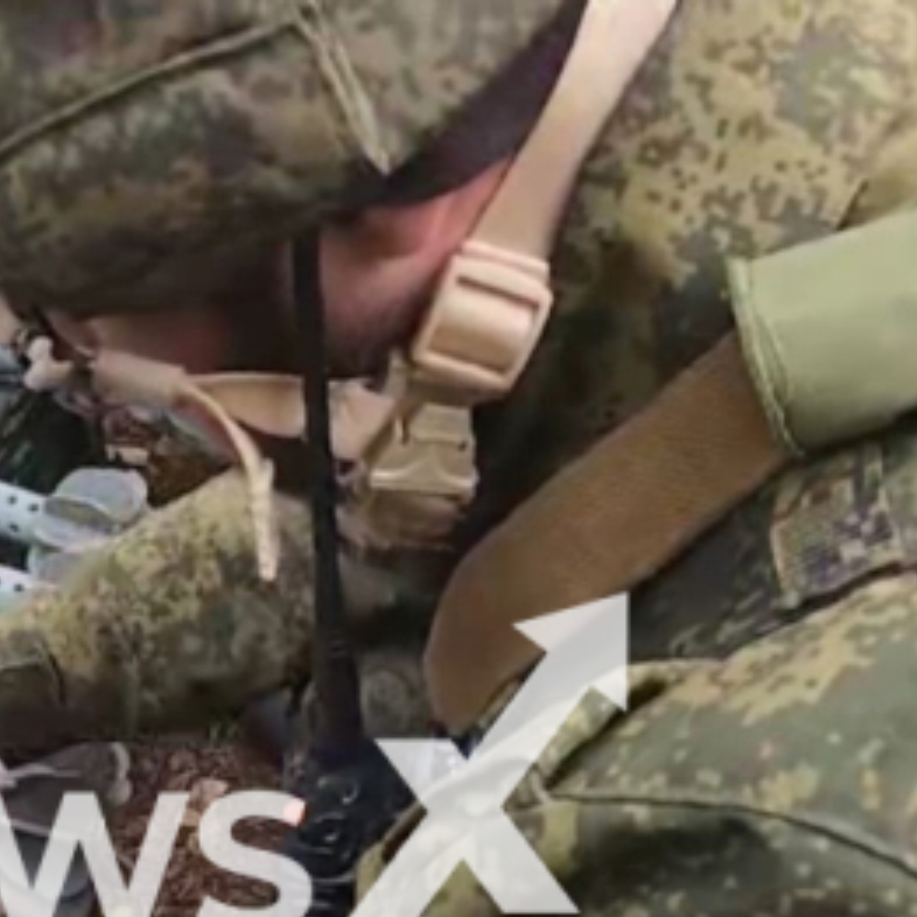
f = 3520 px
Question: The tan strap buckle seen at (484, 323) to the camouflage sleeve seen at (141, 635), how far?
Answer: 2.4 feet

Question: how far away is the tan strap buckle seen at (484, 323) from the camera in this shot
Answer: 4.9 feet

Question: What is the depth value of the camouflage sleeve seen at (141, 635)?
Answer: 7.2 feet

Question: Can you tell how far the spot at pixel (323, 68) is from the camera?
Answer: 4.7 feet

